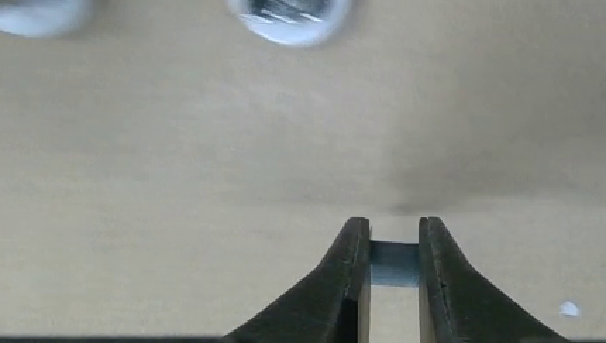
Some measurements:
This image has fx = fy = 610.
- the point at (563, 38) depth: 14 cm
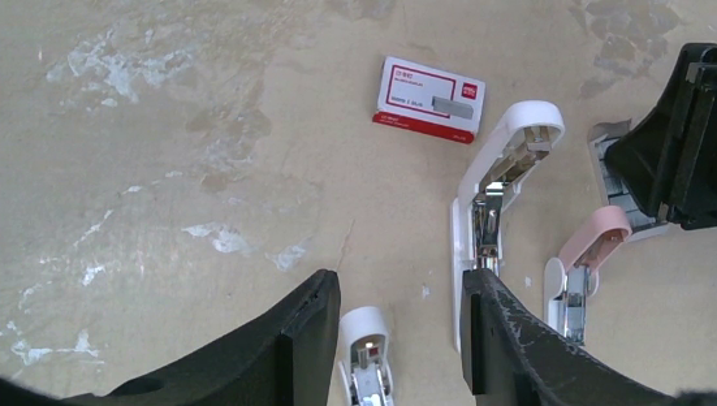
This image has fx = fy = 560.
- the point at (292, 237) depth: 35 cm
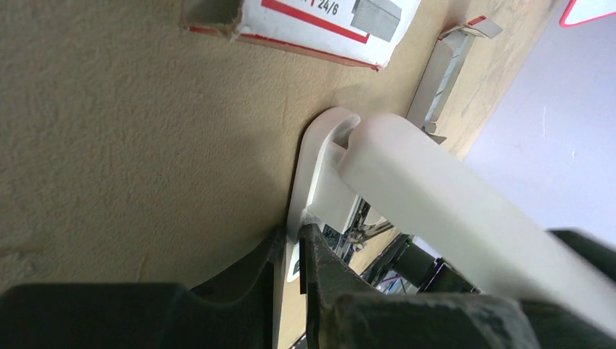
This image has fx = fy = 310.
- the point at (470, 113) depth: 42 cm
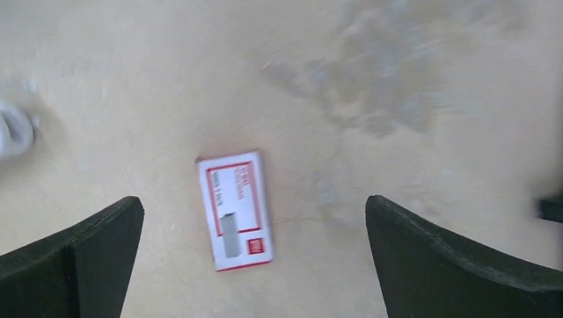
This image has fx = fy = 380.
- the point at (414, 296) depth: 11 cm
